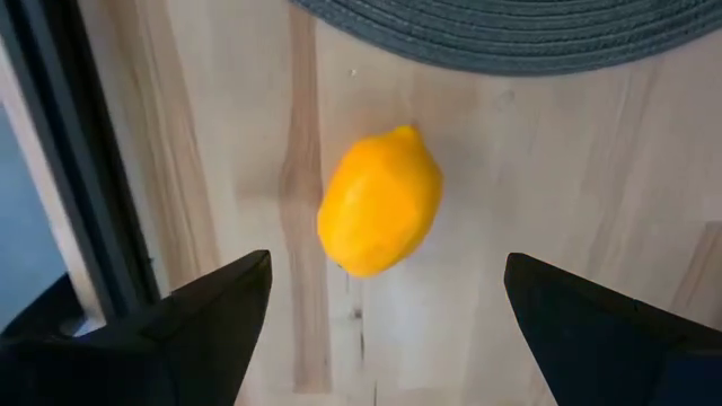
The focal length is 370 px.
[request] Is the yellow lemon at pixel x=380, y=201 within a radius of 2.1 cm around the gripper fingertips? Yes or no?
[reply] No.
